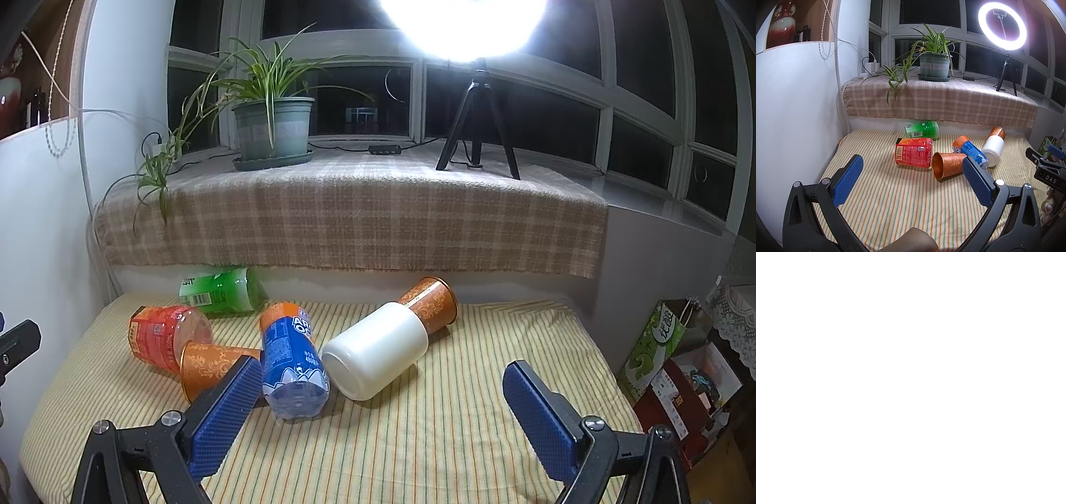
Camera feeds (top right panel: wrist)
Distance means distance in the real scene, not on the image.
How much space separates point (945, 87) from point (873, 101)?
0.275m

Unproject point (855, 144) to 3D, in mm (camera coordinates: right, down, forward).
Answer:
(-222, 83, 432)

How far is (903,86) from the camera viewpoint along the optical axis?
0.413 meters

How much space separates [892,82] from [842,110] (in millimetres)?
271

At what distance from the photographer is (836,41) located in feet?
1.088

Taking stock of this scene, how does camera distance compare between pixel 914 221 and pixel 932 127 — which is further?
pixel 932 127

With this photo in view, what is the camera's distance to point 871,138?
46.8 cm

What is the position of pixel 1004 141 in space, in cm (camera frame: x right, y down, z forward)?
(45.4, 8.5, 44.3)

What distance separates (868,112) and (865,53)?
40.6 cm

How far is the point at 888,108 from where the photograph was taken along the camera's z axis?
455 millimetres

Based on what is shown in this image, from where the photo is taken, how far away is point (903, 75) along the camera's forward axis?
365mm

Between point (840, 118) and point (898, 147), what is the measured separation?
1.092 ft

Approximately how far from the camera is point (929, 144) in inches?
12.35

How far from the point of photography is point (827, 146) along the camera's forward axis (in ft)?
1.264

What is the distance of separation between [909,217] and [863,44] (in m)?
0.797

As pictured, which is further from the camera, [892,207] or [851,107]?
[851,107]

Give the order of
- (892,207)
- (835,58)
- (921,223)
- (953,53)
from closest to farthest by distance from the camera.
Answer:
(921,223) → (892,207) → (835,58) → (953,53)

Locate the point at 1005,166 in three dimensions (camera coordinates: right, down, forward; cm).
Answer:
(35.1, 16.1, 31.6)

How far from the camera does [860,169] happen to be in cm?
9.7

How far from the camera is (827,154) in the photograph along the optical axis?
1.240ft

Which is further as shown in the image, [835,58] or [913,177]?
[835,58]

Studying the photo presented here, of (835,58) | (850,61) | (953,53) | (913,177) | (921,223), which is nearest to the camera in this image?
(921,223)

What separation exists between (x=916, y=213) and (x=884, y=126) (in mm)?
366
